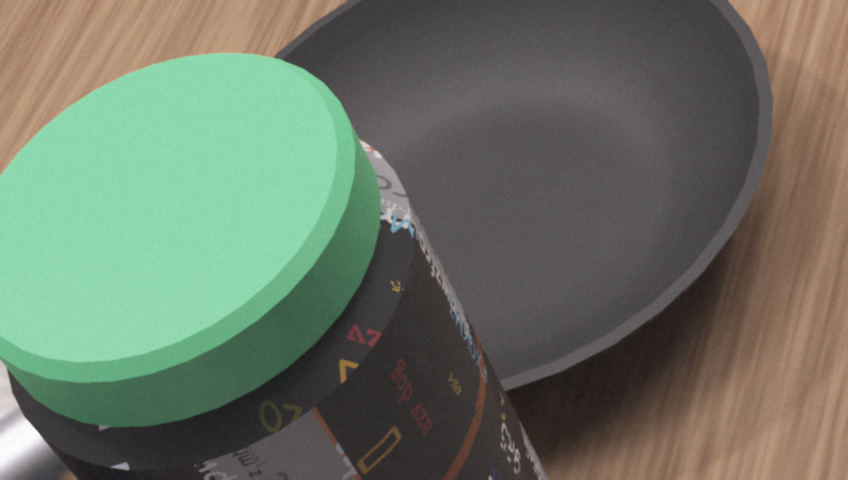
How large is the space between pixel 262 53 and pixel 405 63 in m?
0.06

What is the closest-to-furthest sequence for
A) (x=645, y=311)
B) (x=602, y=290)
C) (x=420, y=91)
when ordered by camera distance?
1. (x=645, y=311)
2. (x=602, y=290)
3. (x=420, y=91)

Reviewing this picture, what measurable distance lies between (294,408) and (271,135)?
40 mm

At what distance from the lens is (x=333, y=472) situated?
0.864ft

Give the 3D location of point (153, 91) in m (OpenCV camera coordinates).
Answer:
(-0.041, -0.023, 0.277)

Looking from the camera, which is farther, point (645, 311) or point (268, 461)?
point (645, 311)

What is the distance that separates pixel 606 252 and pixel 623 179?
0.02 m

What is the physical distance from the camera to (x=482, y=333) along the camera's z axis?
1.337 feet

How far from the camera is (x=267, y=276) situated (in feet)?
0.80

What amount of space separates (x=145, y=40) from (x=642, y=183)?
172 mm

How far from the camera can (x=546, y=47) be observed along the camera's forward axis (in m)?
0.45

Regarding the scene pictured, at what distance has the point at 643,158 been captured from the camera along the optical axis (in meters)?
0.42

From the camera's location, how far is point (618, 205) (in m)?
0.42

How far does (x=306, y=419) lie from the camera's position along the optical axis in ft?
0.83

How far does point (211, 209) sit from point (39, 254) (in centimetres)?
2.7

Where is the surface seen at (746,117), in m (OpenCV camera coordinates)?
(0.071, -0.027, 0.398)

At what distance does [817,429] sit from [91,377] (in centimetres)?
17.7

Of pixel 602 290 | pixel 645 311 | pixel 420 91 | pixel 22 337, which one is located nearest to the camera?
pixel 22 337

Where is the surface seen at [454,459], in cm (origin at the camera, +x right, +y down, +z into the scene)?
(0.5, 3.4, 28.3)

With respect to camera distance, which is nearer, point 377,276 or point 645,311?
point 377,276

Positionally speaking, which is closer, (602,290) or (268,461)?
(268,461)

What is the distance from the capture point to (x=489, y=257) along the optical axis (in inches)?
16.58

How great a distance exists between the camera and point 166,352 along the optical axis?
242mm
